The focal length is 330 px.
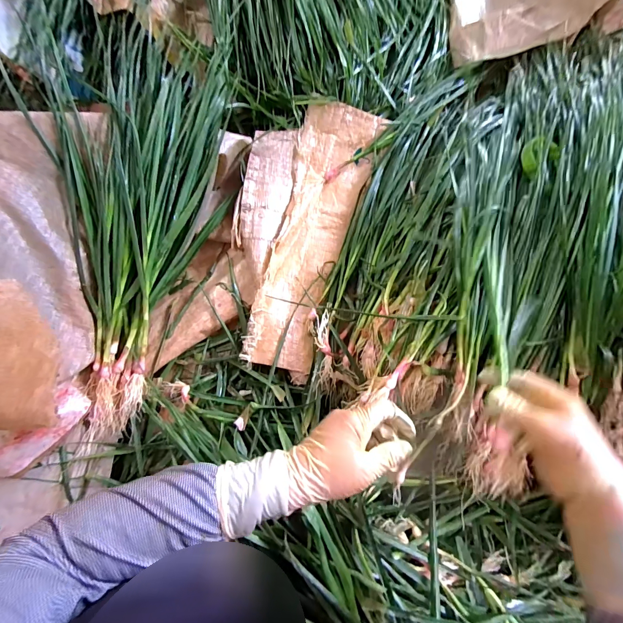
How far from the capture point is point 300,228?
64.7 centimetres

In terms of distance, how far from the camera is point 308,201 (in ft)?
2.160

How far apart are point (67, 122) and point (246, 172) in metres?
0.288

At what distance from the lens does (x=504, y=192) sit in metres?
0.480

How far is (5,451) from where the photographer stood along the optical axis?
0.498 meters

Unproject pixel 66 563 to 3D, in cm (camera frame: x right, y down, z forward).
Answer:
(-16.4, 16.8, 22.3)

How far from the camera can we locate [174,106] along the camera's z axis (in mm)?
584

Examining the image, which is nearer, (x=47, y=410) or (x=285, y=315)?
(x=47, y=410)

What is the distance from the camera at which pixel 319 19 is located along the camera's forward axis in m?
0.613

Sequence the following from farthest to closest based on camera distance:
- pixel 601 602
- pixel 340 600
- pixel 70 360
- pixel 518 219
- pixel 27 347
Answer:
pixel 70 360 > pixel 518 219 > pixel 27 347 > pixel 340 600 > pixel 601 602

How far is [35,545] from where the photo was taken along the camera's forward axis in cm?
22.6

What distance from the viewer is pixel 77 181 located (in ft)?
1.810

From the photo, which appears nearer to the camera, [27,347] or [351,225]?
[27,347]

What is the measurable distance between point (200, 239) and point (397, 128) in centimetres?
44.9

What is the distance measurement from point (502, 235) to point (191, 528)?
1.601ft

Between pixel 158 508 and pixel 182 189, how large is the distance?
499 millimetres

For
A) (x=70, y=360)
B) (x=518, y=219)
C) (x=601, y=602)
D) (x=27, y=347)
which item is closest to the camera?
(x=601, y=602)

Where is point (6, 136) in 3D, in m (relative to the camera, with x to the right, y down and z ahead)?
(-0.476, -0.274, 0.522)

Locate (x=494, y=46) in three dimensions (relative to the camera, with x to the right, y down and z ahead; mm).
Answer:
(371, -537, 678)

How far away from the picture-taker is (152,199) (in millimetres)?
566

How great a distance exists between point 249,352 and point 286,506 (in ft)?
1.011

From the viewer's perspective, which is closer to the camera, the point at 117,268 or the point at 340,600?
the point at 340,600

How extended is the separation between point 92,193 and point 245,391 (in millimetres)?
421
